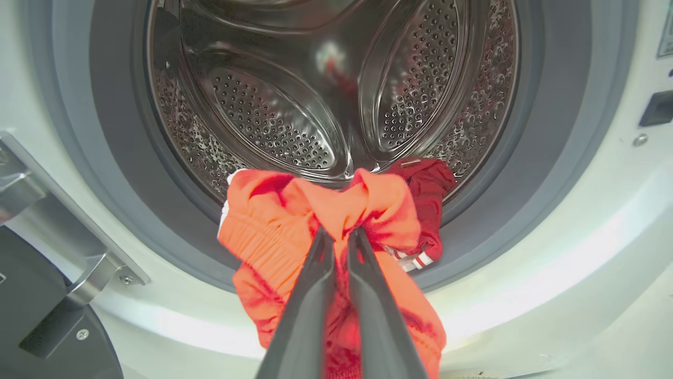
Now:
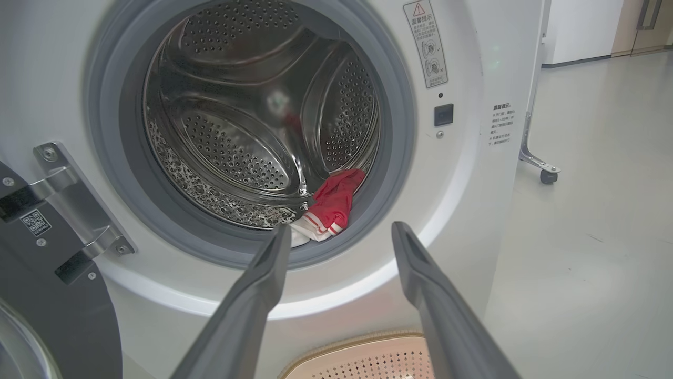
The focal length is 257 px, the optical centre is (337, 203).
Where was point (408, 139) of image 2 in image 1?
[590, 146]
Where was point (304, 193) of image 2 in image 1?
[350, 176]
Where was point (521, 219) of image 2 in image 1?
hidden
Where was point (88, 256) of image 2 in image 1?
[78, 303]
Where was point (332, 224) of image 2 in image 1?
[420, 253]
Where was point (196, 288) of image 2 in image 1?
[229, 319]
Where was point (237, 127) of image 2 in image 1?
[275, 91]
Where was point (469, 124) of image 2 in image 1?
out of view
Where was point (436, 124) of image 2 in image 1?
[643, 123]
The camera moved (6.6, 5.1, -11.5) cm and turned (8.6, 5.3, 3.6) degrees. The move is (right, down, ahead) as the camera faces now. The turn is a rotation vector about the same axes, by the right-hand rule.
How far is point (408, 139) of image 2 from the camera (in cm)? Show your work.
Same point in image 1: (590, 146)
Lens distortion: too large to triangulate
Depth by eye ≈ 29.4 cm
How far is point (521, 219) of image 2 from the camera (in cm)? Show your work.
Same point in image 1: hidden, so can't triangulate
Depth by eye ≈ 93.5 cm
